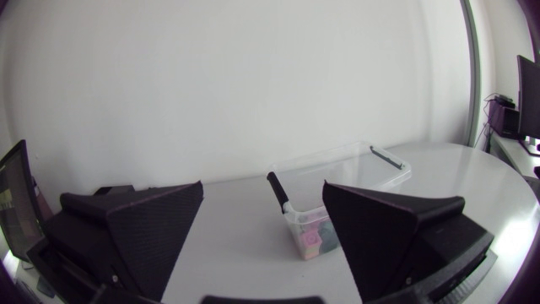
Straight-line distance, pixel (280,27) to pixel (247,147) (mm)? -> From pixel (280,27) to pixel (247,147) it is 448 mm.
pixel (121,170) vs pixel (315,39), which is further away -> For pixel (121,170) versus pixel (315,39), the deeper object is pixel (121,170).
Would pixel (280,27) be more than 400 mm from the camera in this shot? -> yes
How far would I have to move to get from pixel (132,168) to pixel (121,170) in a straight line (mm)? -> Between pixel (132,168) and pixel (121,170), the distance is 75 mm.
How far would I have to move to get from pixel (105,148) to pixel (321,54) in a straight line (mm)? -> Measured in 3D, the distance from pixel (105,148) to pixel (321,54) is 995 mm.
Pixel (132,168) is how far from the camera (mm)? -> The estimated depth of pixel (132,168) from the camera is 706 mm.
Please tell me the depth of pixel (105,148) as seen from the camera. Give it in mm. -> The scene depth at pixel (105,148) is 665 mm.
